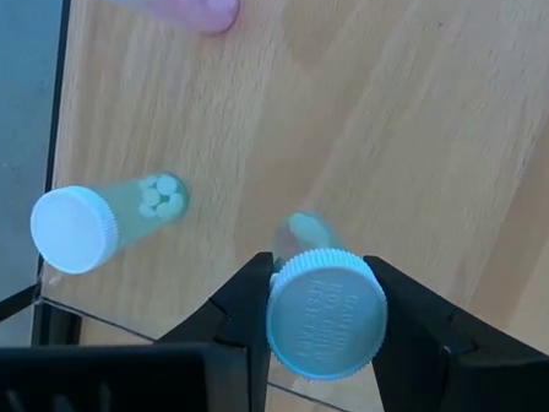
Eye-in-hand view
**Question:** Relative to the camera, is the spot at pixel <405, 134> nearer than the spot at pixel <369, 392>?
(1) No
(2) Yes
**Answer:** 2

**Question:** what depth is the spot at pixel <512, 137> at
(1) 141 mm
(2) 308 mm
(3) 1474 mm
(4) 674 mm
**Answer:** 1

**Question:** Please verify whether the lens is less than 120 mm from the spot at pixel <457, 234>.
(1) Yes
(2) No
**Answer:** 2

**Question:** Given the spot at pixel <112, 329> and the spot at pixel <401, 169>, return the one farther from the camera.
(1) the spot at pixel <401, 169>
(2) the spot at pixel <112, 329>
**Answer:** 2

